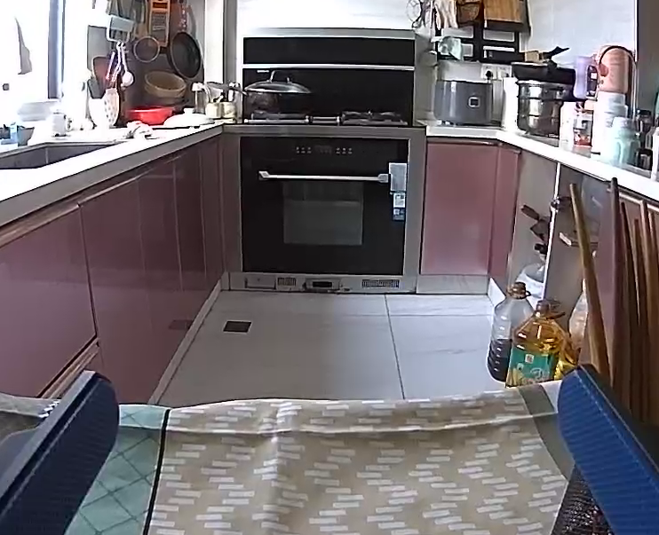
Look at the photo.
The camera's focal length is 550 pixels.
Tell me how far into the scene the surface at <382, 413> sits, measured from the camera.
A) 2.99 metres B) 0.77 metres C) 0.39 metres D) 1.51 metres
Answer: C
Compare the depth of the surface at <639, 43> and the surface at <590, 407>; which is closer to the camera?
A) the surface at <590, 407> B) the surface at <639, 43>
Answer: A
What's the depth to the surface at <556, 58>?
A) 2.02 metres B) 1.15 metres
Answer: A
